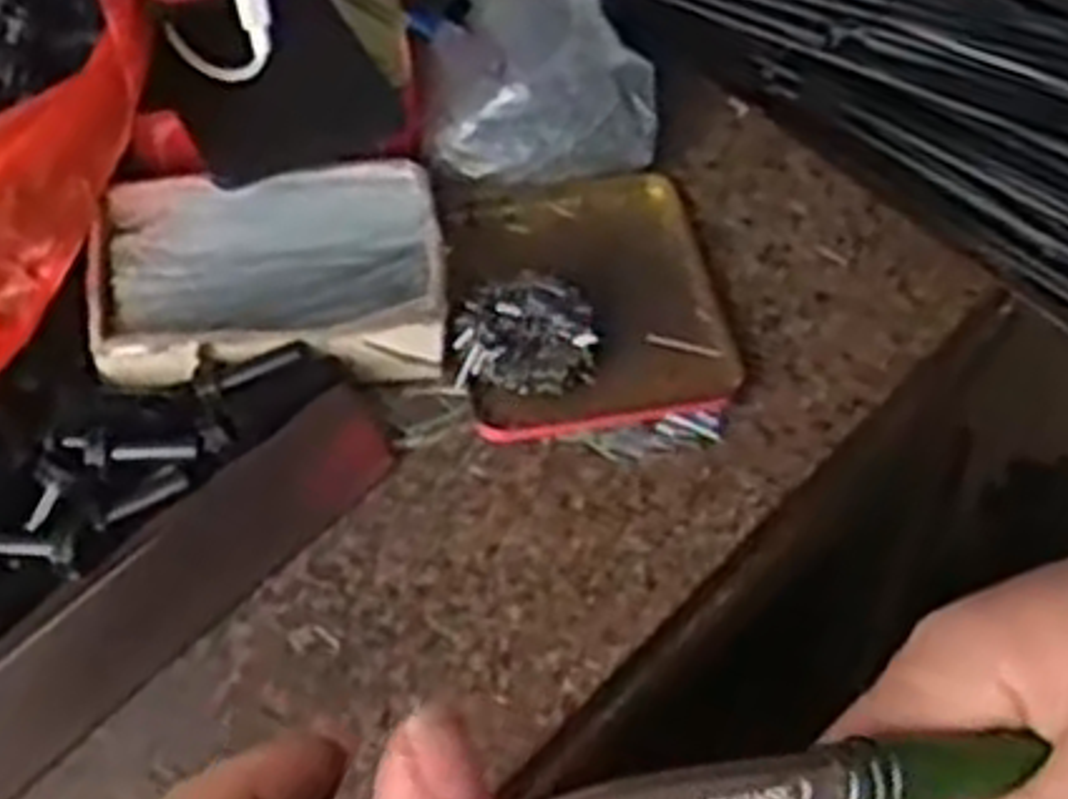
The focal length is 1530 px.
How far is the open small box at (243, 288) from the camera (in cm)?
57.4
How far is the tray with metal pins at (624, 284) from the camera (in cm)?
58.7
